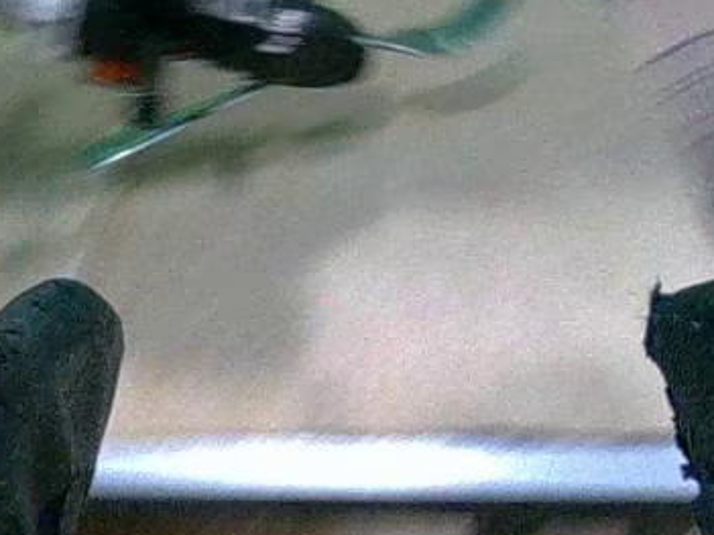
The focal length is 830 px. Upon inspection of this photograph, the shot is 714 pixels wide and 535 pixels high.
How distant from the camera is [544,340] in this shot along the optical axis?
0.253m

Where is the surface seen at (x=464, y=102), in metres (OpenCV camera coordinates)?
(0.045, -0.070, 0.348)

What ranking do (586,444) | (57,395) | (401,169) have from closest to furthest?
(57,395)
(586,444)
(401,169)

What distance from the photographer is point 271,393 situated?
0.810 ft

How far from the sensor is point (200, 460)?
0.762ft

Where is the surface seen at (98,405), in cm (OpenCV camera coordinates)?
(-2.9, 1.5, 9.1)

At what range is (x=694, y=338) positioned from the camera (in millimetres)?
91

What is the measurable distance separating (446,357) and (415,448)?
33mm

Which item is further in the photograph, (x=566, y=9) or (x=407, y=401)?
(x=566, y=9)

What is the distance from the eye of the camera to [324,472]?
0.227 metres

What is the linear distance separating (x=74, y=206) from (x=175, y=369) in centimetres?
9.9

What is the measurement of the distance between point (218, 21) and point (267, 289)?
0.302ft

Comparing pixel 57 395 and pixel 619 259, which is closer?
pixel 57 395

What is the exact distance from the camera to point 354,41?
0.294m

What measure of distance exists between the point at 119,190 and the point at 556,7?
0.750 ft

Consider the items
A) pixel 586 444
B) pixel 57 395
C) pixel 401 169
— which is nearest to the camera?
pixel 57 395

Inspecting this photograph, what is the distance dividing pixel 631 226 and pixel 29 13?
0.693 ft

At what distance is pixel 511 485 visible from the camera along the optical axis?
8.65 inches

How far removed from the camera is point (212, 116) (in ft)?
1.151

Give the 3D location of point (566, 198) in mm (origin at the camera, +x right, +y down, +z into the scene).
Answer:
(76, -25, 301)

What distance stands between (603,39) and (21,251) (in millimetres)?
268

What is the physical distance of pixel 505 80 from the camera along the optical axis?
35.8 centimetres

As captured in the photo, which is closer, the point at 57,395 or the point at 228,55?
the point at 57,395
